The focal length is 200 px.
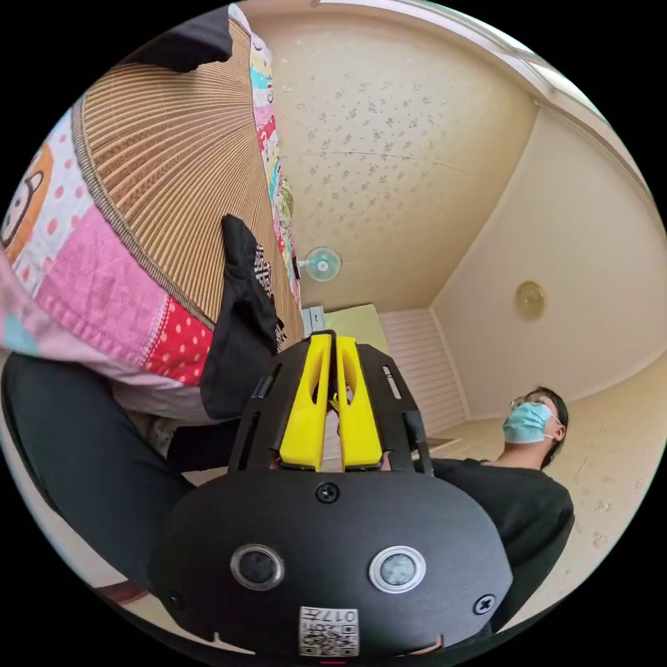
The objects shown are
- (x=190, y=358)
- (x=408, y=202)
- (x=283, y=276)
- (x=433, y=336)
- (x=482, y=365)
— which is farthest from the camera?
(x=433, y=336)

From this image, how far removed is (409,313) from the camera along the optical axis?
356.2 centimetres

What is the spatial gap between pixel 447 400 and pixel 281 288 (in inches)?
127.20

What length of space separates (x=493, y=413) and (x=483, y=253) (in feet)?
7.420

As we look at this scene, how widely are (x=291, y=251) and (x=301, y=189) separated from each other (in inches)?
23.02

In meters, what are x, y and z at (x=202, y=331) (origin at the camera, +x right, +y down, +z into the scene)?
(-0.186, -0.012, 0.234)

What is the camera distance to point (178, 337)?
184 mm

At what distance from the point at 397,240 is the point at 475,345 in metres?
1.919

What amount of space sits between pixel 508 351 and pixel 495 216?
1690 mm

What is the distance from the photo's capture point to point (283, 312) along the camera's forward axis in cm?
98.4

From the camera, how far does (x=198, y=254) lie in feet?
0.758

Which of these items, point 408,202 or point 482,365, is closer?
point 408,202

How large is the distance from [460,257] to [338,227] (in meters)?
1.920

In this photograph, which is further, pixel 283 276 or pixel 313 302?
pixel 313 302

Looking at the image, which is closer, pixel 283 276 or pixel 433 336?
pixel 283 276

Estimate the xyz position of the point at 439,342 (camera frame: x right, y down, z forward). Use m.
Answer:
(1.890, 0.064, 3.360)

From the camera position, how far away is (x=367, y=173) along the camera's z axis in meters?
1.335

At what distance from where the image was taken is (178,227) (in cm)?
17.8

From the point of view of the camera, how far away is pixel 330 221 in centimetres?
175.3

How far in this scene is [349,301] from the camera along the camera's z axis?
3032 mm

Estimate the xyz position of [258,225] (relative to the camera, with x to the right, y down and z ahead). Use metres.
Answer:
(-0.274, -0.396, 0.586)

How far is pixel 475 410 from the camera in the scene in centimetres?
263.2

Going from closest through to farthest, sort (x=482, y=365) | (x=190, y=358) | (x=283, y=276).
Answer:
(x=190, y=358) → (x=283, y=276) → (x=482, y=365)
